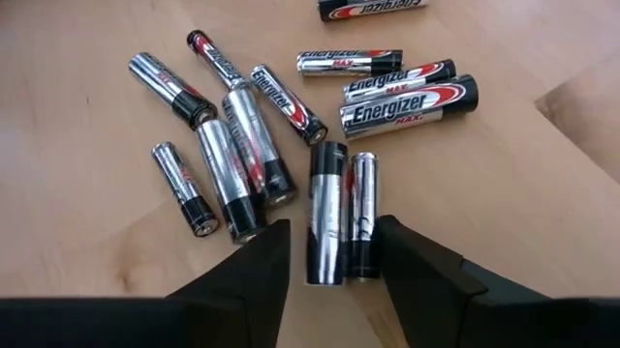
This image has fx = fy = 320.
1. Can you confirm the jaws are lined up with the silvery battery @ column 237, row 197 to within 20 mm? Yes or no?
no
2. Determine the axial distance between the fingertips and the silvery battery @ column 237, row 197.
0.006 m
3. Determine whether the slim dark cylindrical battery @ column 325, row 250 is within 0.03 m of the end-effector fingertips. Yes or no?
yes
